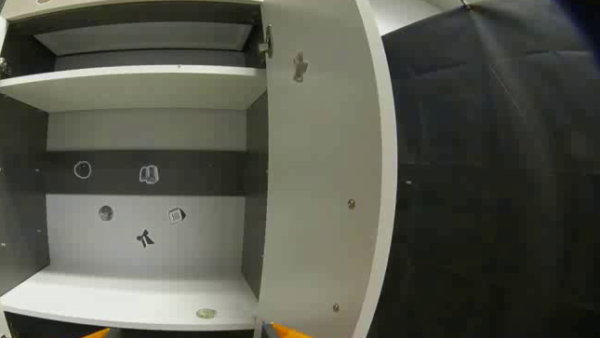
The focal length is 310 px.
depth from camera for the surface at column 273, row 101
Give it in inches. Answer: 16.8 inches
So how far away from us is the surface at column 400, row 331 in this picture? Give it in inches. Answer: 38.6 inches
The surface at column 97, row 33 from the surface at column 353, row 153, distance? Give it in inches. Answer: 22.5 inches
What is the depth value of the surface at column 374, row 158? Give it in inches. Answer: 8.5 inches
